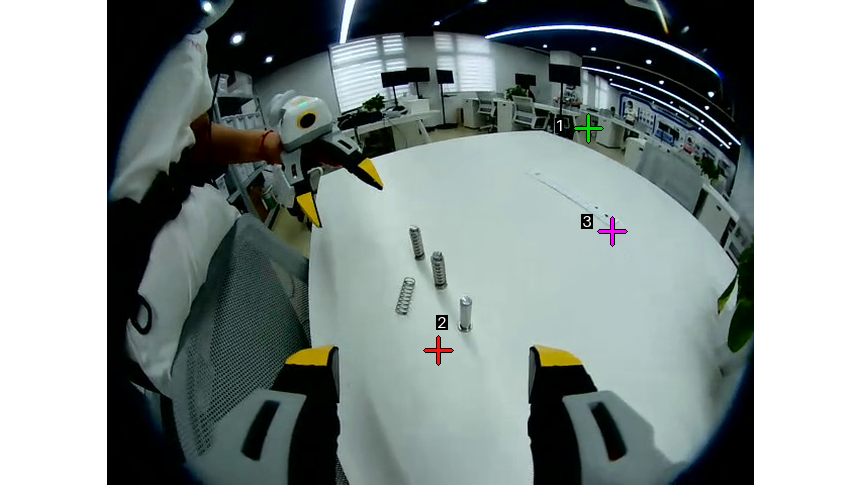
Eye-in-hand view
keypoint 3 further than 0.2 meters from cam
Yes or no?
Yes
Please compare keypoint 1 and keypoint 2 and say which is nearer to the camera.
Keypoint 2 is the nearer one.
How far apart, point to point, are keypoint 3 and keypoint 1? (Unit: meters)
That's roughly 6.641 meters.
